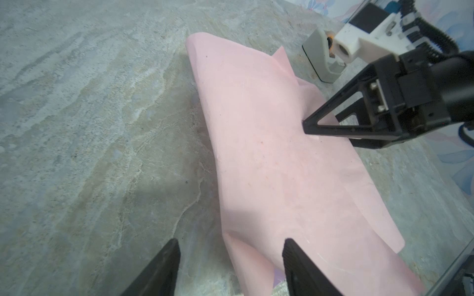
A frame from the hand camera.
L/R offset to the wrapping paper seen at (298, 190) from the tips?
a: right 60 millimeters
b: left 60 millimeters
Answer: a
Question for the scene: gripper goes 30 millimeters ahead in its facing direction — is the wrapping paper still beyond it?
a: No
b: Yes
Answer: b
